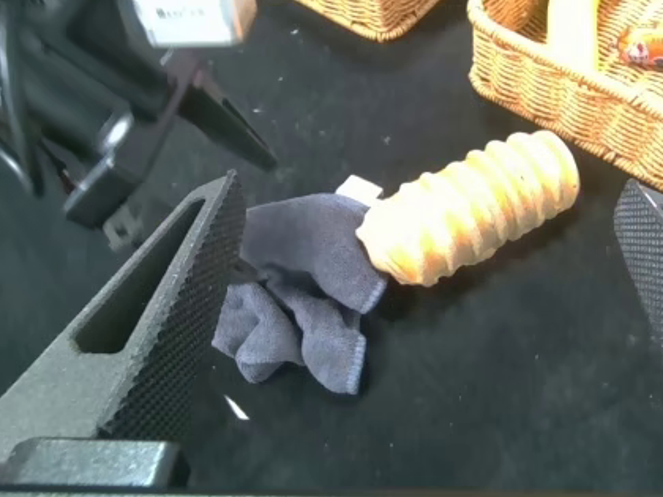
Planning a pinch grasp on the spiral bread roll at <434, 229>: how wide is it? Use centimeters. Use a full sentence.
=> The width of the spiral bread roll at <434, 229> is 5.8 centimeters.
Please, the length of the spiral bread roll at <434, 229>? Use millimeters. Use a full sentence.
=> At its longest, the spiral bread roll at <434, 229> measures roughly 137 millimeters.
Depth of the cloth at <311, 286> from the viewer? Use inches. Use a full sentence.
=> From the lens, the cloth at <311, 286> is about 12.0 inches away.
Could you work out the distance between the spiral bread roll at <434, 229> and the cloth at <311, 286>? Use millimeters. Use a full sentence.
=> A string stretched from the spiral bread roll at <434, 229> to the cloth at <311, 286> would measure 81 millimeters.
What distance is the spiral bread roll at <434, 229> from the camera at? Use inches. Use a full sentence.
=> From the lens, the spiral bread roll at <434, 229> is about 11.2 inches away.
